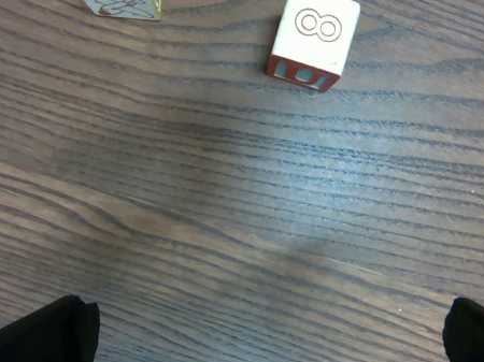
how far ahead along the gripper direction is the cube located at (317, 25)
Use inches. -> 3.4 inches
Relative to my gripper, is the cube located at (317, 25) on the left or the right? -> Right
